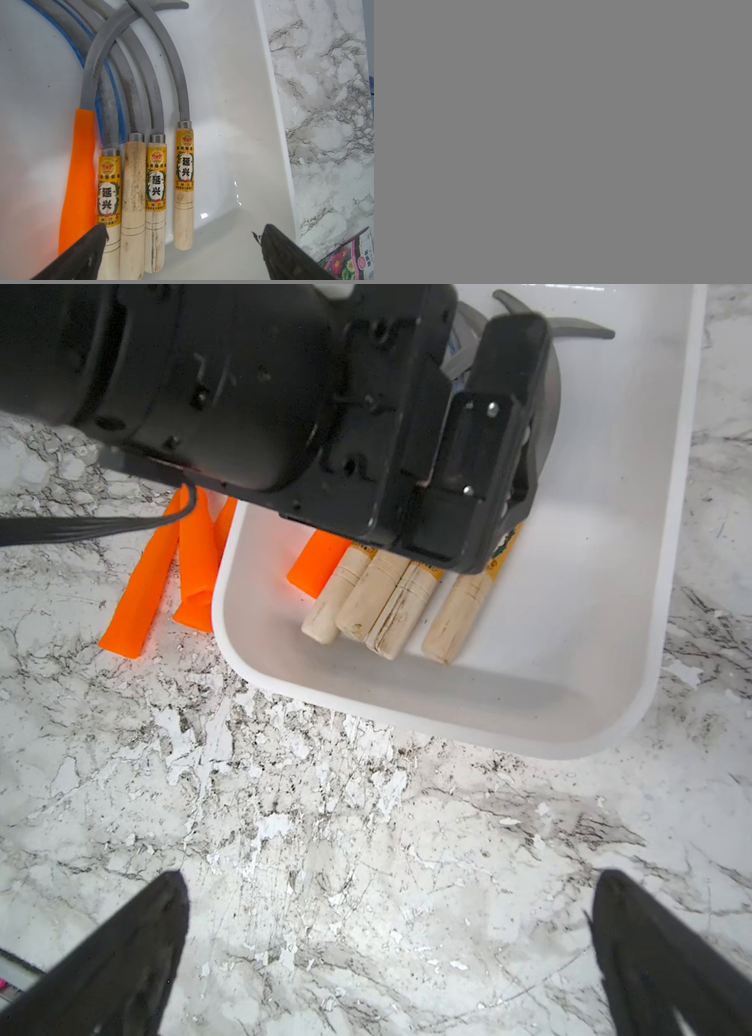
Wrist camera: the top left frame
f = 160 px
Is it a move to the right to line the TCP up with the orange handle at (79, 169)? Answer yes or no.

No

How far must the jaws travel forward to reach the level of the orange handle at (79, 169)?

Still 0.058 m.

